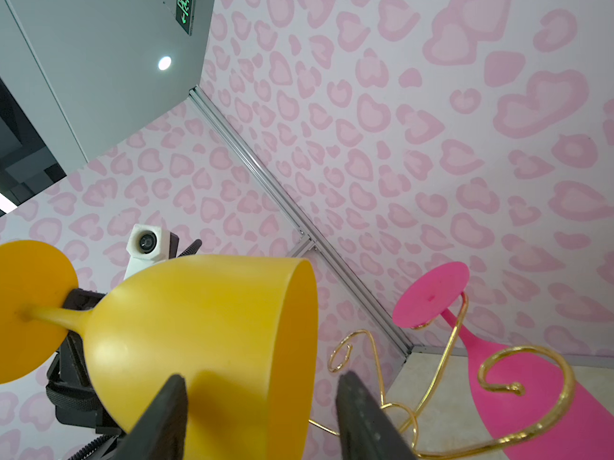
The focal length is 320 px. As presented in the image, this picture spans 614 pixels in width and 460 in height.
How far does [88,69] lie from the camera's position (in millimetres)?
1783

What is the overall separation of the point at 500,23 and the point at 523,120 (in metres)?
0.121

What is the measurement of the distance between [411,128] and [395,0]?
18.8cm

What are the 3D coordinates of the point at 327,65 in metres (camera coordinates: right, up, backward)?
(0.035, 0.295, -0.601)

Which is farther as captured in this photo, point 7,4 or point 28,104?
point 28,104

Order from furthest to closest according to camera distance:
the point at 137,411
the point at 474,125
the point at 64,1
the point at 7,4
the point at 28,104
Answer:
the point at 28,104
the point at 64,1
the point at 7,4
the point at 474,125
the point at 137,411

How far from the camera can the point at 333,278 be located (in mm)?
965

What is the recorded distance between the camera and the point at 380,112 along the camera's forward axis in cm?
59.0

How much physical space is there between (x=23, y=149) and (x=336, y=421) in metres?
3.195

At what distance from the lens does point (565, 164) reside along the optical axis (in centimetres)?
46.4

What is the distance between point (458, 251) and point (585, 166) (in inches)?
9.74

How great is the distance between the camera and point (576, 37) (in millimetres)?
383

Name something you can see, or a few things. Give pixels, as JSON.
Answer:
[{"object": "pink wine glass", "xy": [567, 416]}]

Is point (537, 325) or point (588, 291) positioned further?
point (537, 325)

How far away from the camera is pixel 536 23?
1.295ft

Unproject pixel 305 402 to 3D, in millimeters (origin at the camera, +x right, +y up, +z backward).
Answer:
(-2, -75, -155)

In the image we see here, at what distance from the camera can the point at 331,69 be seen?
23.67 inches

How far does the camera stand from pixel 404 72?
521mm
